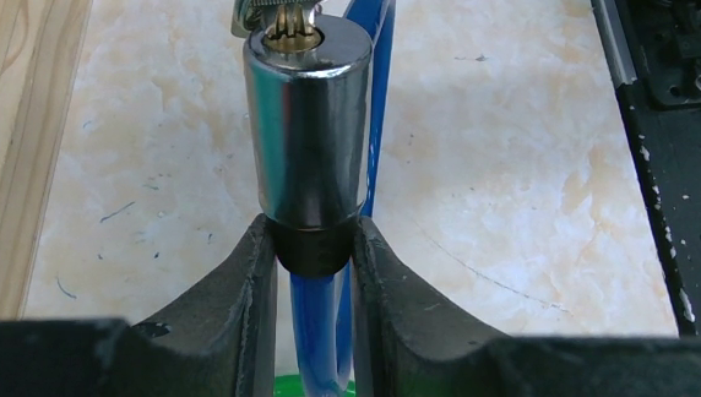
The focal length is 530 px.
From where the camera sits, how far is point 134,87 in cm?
34.9

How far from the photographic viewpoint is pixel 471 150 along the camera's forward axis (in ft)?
1.139

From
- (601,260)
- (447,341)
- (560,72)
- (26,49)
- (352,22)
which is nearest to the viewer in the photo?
(447,341)

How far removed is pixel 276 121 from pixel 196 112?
0.269 m

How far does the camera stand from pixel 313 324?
0.146m

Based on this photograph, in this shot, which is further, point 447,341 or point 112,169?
point 112,169

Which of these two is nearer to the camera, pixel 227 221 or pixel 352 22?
pixel 352 22

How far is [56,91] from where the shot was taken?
12.90 inches

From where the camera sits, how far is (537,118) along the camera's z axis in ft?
1.161

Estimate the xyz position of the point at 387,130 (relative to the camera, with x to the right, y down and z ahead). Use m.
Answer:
(0.024, -0.045, 0.348)

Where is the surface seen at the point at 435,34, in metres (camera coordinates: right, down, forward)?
(0.059, -0.114, 0.367)

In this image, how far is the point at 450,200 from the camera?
1.109 feet

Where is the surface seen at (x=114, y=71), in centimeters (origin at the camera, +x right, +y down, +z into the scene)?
(-16.4, -8.8, 35.2)

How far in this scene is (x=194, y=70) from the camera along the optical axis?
354 millimetres

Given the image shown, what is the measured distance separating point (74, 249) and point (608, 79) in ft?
1.202

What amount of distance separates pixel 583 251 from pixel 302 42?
289 millimetres

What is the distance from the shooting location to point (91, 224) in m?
0.325

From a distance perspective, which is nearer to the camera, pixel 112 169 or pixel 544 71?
pixel 112 169

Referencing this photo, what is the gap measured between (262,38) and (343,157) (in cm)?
2.8

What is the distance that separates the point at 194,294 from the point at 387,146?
0.866 feet

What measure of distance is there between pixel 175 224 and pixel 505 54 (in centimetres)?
24.8

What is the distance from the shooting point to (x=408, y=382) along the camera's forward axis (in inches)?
2.66

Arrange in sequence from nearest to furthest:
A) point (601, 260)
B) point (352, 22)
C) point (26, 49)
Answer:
point (352, 22), point (26, 49), point (601, 260)
